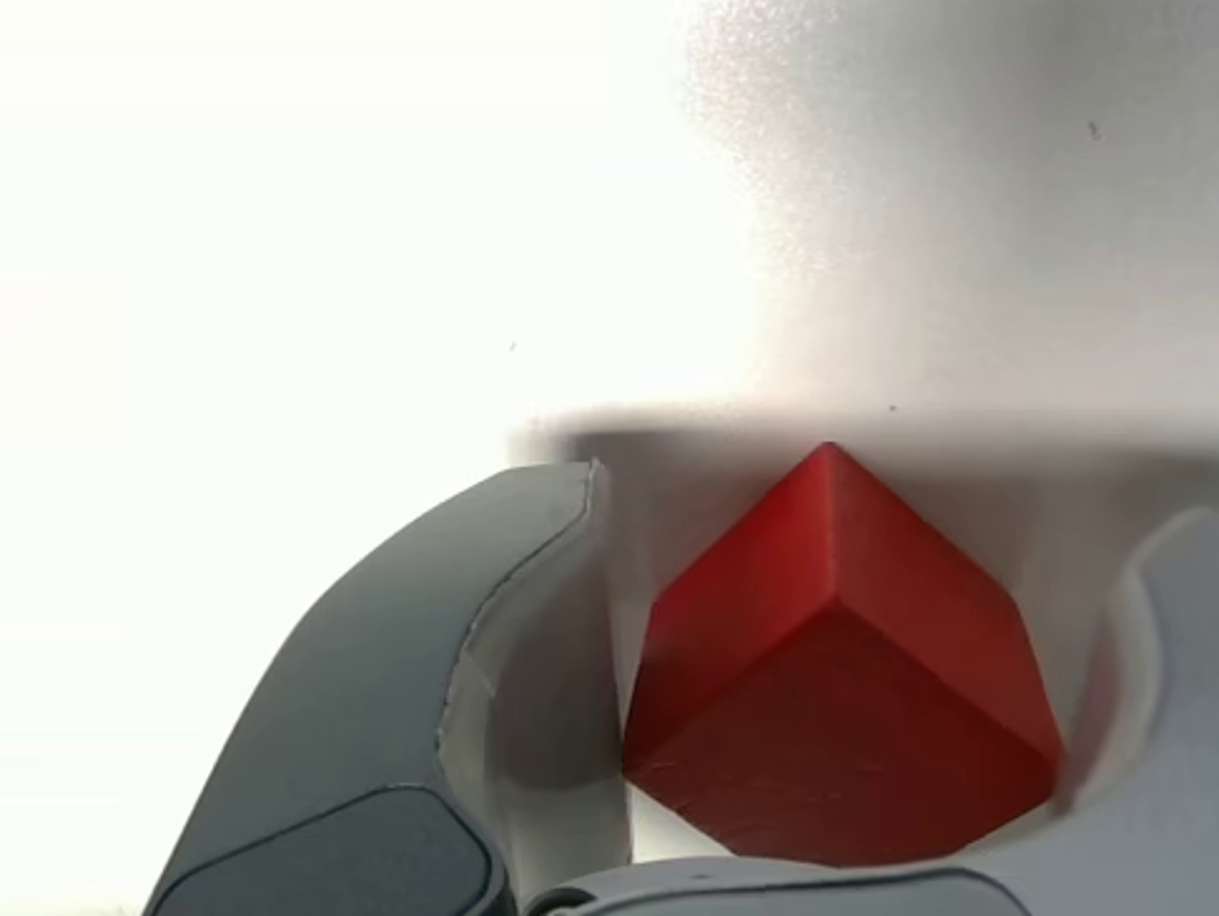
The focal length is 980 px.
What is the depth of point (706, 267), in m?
0.13
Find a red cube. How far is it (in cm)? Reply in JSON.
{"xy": [844, 676], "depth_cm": 11.2}
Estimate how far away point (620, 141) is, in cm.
12.4
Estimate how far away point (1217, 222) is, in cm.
11.7
